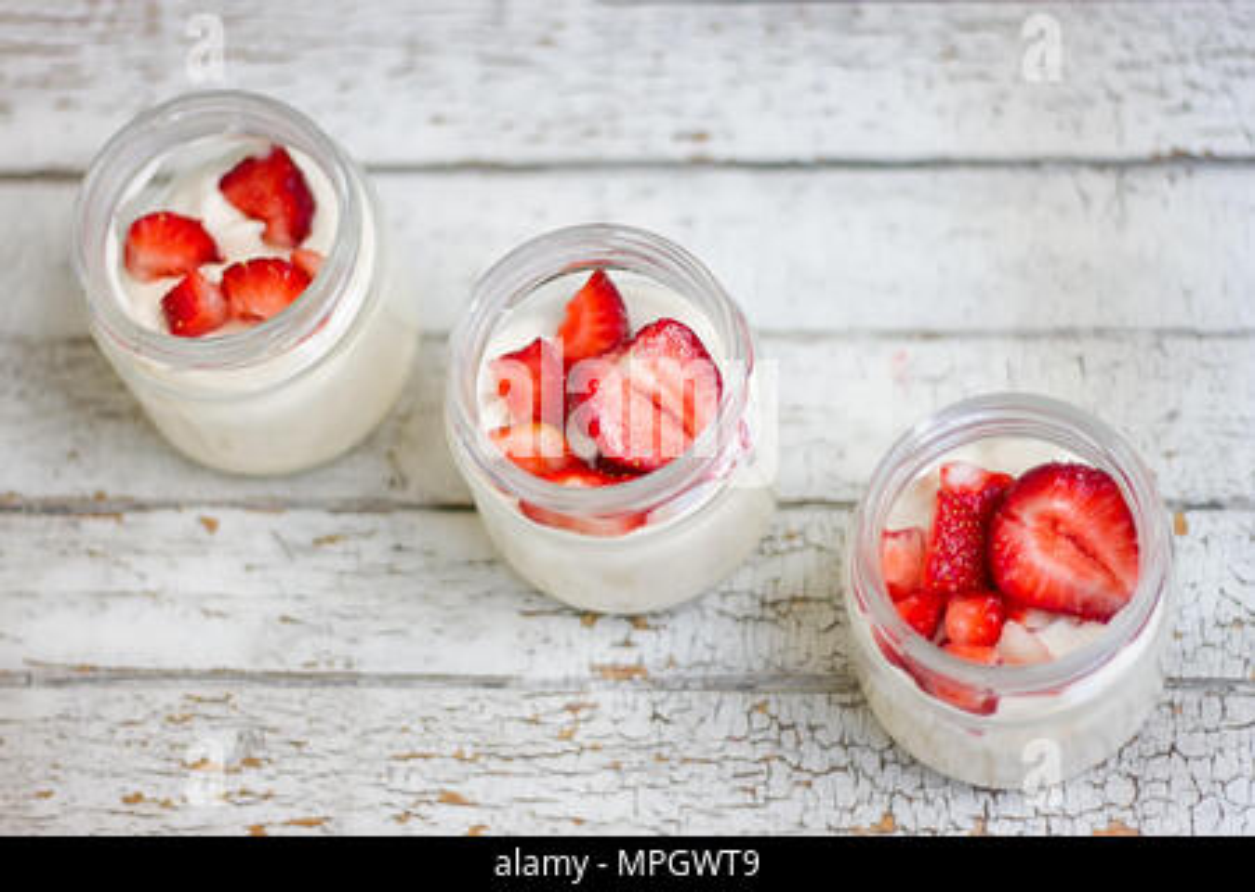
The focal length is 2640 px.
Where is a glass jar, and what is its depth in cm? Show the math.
Position in the image: (1010, 698)
Endpoints: (1008, 394), (1013, 787)
Span in pixels = √((1013 - 1008)² + (787 - 394)²) = 393 px
Actual span ≈ 8.7 cm
Distance = focal length · actual span / span in pixels = 2640 · 8.7 / 393 = 58.4 cm
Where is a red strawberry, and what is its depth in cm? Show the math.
Position in the image: (648, 397)
Endpoints: (598, 441), (704, 347)
Span in pixels = √((704 - 598)² + (441 - 347)²) = 142 px
Actual span ≈ 3.2 cm
Distance = focal length · actual span / span in pixels = 2640 · 3.2 / 142 = 59.5 cm
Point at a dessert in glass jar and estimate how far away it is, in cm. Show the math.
Position in the image: (1010, 592)
Endpoints: (1008, 787), (1010, 394)
Span in pixels = √((1010 - 1008)² + (787 - 394)²) = 393 px
Actual span ≈ 8.7 cm
Distance = focal length · actual span / span in pixels = 2640 · 8.7 / 393 = 58.4 cm
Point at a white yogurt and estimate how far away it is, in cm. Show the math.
Position in the image: (1016, 717)
Endpoints: (924, 475), (1061, 779)
Span in pixels = √((1061 - 924)² + (779 - 475)²) = 333 px
Actual span ≈ 7.4 cm
Distance = focal length · actual span / span in pixels = 2640 · 7.4 / 333 = 58.7 cm
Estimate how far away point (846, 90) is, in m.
0.67
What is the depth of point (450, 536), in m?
0.65
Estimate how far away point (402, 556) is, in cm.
64.9
